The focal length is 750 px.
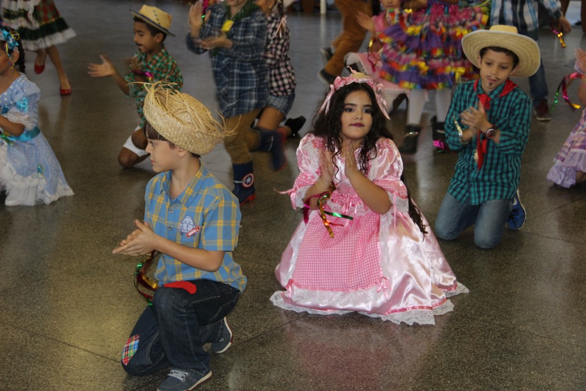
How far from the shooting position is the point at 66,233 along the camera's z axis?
4.60 metres

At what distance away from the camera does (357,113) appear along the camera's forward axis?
11.5ft

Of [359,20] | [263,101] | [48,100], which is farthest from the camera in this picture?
[48,100]

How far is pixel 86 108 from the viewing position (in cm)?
804

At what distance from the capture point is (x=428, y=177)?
5.62 m

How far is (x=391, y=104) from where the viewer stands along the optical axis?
738cm

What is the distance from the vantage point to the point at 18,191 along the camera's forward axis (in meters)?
5.14

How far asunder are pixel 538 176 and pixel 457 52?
1.34m

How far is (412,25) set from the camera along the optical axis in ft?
20.8

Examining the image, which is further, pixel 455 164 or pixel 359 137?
pixel 455 164

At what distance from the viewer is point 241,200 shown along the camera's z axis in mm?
5066

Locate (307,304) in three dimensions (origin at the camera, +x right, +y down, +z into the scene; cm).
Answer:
(7, 51, 354)

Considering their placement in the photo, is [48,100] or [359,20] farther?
[48,100]

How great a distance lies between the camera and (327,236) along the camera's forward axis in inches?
145

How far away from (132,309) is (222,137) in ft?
3.75

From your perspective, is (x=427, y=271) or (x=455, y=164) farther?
(x=455, y=164)

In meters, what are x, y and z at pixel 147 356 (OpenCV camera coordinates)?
(-0.57, 0.63, 2.95)

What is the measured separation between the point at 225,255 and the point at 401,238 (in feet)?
3.17

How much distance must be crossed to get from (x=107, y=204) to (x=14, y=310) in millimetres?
1635

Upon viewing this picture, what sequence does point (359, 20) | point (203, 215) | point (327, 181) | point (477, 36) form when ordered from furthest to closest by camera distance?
point (359, 20) > point (477, 36) > point (327, 181) > point (203, 215)

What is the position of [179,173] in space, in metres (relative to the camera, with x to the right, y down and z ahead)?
(-0.44, -0.08, 2.91)

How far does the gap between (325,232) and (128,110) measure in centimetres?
472

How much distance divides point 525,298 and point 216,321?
158 centimetres
